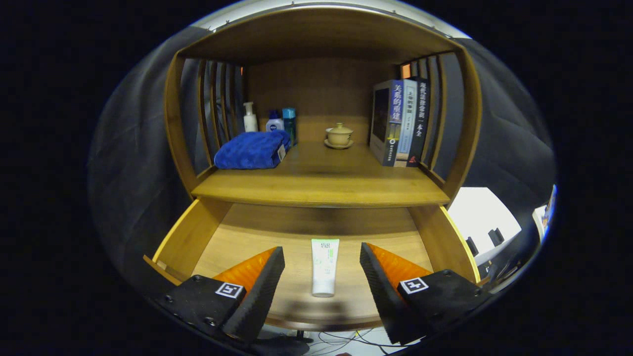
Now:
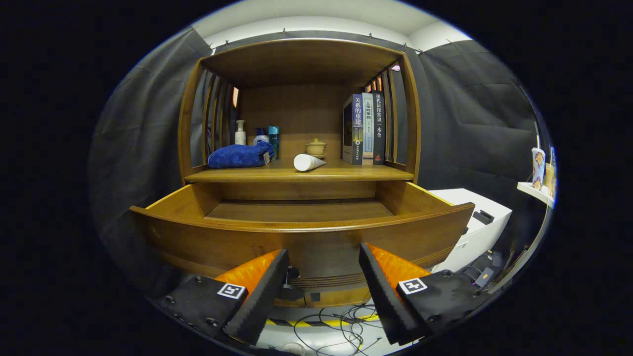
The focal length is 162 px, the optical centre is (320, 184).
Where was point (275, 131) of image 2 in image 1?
[290, 115]
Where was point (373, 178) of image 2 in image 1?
[404, 204]
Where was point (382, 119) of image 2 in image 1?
[424, 114]
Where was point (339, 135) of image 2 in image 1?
[368, 119]
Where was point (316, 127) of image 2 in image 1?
[340, 108]
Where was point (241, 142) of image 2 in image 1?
[252, 128]
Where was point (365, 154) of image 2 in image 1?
[399, 155]
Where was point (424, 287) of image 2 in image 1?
on the gripper
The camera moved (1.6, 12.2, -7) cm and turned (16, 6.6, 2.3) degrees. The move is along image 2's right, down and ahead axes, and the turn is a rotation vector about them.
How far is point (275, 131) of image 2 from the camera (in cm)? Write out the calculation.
In image 1: (290, 115)
Lens distortion: too large to triangulate
Depth by eye ≈ 56.8 cm
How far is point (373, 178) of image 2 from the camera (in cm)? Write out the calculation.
In image 1: (404, 204)
Lens distortion: too large to triangulate
Depth by eye ≈ 32.4 cm
